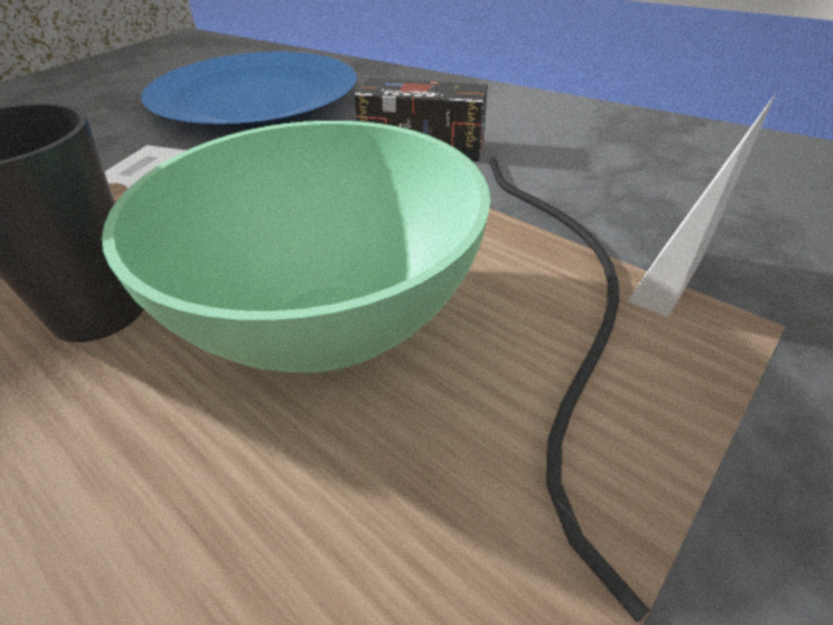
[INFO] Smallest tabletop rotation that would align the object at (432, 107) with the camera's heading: 78°
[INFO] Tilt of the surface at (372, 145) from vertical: 10°
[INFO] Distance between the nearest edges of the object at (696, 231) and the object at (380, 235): 10.9cm
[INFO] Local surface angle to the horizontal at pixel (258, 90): 0°
